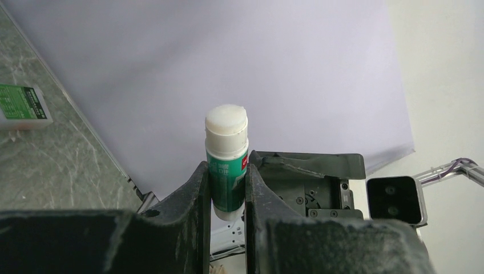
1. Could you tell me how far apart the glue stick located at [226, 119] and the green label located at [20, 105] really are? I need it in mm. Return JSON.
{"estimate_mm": 591}
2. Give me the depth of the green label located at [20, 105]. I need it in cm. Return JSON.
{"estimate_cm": 49.1}
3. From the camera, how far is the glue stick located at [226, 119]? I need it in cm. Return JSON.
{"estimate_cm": 9.8}
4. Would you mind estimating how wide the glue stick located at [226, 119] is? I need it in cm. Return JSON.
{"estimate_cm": 1.8}
